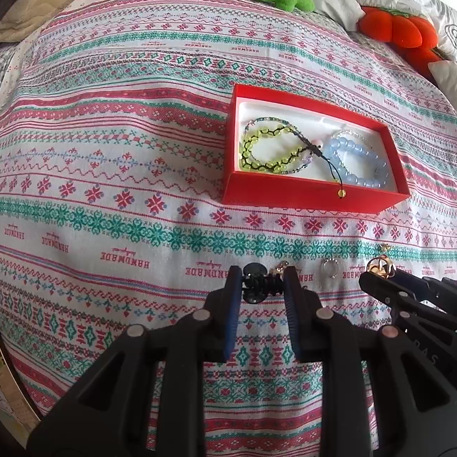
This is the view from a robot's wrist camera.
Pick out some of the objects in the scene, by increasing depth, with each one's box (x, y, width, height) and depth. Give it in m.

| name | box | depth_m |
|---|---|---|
| red box | [222, 84, 188, 129] | 0.160 |
| blue bead bracelet | [323, 130, 66, 58] | 0.193 |
| silver ring | [322, 258, 17, 21] | 0.197 |

